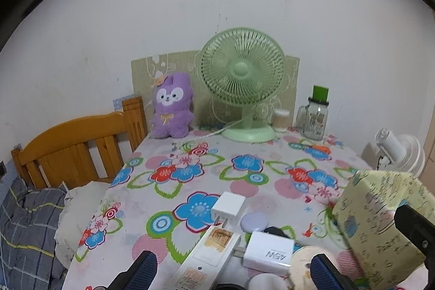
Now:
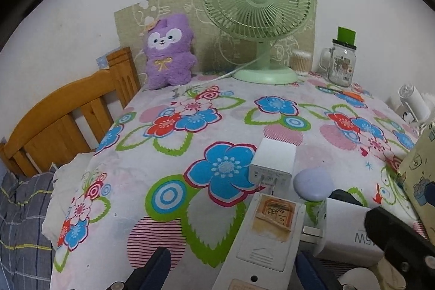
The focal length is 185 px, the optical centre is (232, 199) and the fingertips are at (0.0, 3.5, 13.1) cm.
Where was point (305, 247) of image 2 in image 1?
[238, 259]
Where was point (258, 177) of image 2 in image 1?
[216, 217]
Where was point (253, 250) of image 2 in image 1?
[203, 254]
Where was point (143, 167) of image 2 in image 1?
[146, 203]
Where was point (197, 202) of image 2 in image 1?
[178, 229]
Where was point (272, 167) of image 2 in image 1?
[224, 211]
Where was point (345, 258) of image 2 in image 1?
[262, 267]
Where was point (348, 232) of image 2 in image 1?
[262, 250]
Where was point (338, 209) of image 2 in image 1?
[259, 237]
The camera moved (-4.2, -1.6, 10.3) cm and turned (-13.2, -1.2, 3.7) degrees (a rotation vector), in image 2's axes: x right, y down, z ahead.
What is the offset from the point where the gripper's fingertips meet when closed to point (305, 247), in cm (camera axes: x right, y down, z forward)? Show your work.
Same point in image 1: (238, 259)
Lens distortion: too large to triangulate
Depth by eye ≈ 13.5 cm
Right of the camera ≈ 5.7 cm
Down from the camera ≈ 3.8 cm
From the fingertips = (right, down, depth) - fingertips = (5.7, 3.8, 13.5) - (0.0, 3.5, 13.1) = (5.7, 0.3, 0.4) cm
Would the fingertips close on that exact spot? no
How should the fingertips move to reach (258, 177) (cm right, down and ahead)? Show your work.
Same point in image 1: (216, 217)
Lens distortion: small
Corrected for the turn = (216, 217) rotated by (13.2, 1.2, -3.7) degrees = (220, 175)
Parallax in x = 220 - 258 = -38 px
Pixels from centre = 220 - 232 = -12 px
Depth = (focal length · move right - pixels from centre · move ahead) / parallax = (185 · (-4.2) - (-12) · 10.3) / (-38) = (-777 - (-123.6)) / (-38) = -653.4 / (-38) = 17.2 cm
Right of the camera = (x - centre x) · depth / focal length = (258 - 232) · 17.2 / 185 = 2.4 cm
Down from the camera = (y - centre y) · depth / focal length = (177 - 199) · 17.2 / 185 = -2.0 cm
From the fingertips = (right, down, depth) - fingertips = (2.4, -2.0, 17.2) - (0.0, 3.5, 13.1) = (2.4, -5.5, 4.1) cm
Would the fingertips close on that exact spot? no
